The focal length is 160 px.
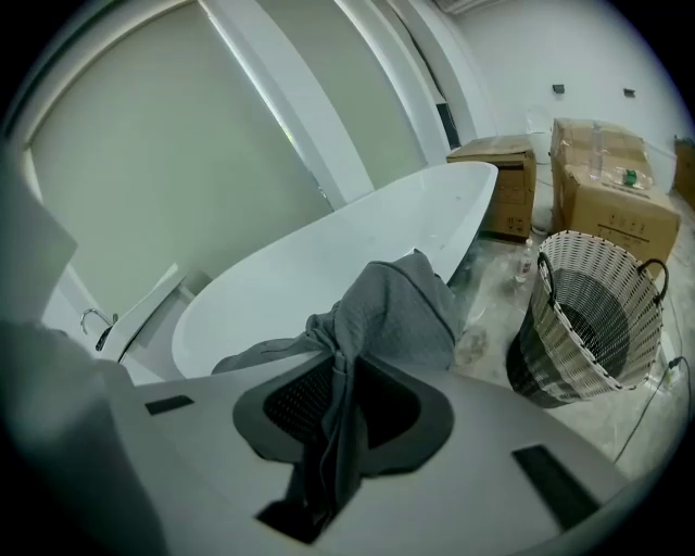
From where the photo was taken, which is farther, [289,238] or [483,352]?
[289,238]

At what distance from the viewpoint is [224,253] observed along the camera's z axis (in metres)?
0.75

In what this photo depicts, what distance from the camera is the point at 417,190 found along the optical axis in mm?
855

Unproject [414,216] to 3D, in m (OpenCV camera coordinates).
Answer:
(0.383, -0.335, 0.909)

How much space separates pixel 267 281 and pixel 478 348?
86.1 centimetres

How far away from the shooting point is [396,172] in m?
1.07

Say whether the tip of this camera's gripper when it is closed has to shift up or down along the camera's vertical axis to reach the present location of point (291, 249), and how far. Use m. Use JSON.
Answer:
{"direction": "up", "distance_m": 0.159}

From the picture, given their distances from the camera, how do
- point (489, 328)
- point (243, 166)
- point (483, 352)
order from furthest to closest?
1. point (243, 166)
2. point (489, 328)
3. point (483, 352)

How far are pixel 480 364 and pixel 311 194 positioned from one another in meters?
1.14

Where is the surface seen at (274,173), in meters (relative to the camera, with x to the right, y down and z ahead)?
(-0.399, -0.531, 0.751)

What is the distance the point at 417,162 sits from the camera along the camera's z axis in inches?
44.68

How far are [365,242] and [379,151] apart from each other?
0.68m

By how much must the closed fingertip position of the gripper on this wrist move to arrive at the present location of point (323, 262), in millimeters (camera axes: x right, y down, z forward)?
(-117, -105, 659)

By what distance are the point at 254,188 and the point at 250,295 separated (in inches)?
22.34

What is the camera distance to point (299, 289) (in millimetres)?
708

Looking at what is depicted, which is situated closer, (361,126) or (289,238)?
(289,238)

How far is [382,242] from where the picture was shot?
87.9 cm

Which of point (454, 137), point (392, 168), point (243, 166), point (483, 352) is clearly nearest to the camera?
point (483, 352)

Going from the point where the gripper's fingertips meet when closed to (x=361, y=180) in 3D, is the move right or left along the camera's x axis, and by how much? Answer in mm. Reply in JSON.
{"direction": "right", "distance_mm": 68}

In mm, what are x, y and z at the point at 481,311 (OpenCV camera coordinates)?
(584, 168, 605)

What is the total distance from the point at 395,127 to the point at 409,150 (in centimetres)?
20.7

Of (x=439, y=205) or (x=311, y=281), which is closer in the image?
(x=311, y=281)

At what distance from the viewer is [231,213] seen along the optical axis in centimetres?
71.3

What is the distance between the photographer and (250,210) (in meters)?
0.76

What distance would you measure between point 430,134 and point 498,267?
1.11 m

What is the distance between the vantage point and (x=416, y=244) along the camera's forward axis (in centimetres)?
94.8

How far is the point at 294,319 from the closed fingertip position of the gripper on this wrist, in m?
0.64
